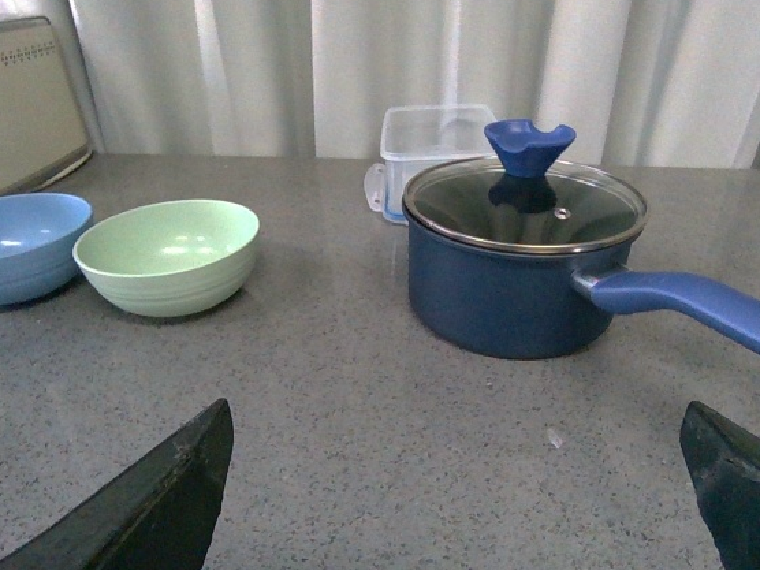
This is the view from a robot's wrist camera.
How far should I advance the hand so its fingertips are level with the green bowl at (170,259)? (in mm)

352

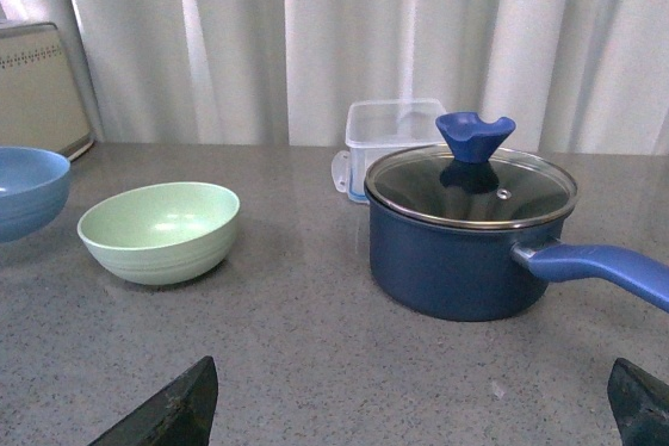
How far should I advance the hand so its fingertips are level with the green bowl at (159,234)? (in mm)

348

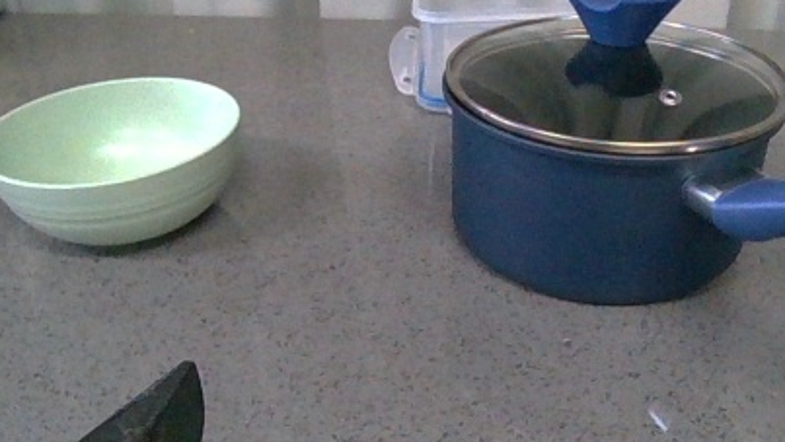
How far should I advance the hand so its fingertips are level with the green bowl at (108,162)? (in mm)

349

